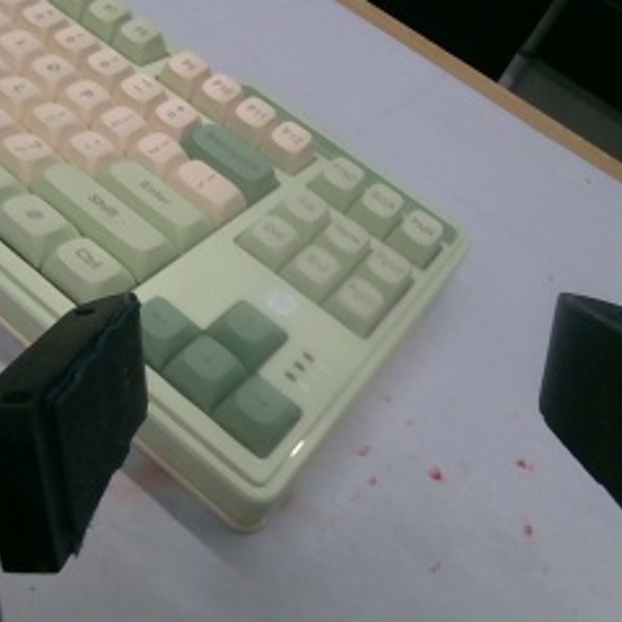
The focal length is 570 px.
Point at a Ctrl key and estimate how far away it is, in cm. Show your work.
Pixel: (89, 276)
Edges: (70, 294), (106, 254)
Apparent size = √((106 - 70)² + (294 - 254)²) = 54 px
Real size ≈ 1.6 cm
Distance from the camera = focal length · real size / apparent size = 570 · 1.6 / 54 = 16.9 cm
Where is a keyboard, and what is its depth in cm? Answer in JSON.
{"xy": [84, 169], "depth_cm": 19.6}
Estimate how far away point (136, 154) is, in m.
0.207
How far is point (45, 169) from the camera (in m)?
0.188
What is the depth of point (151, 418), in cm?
15.4
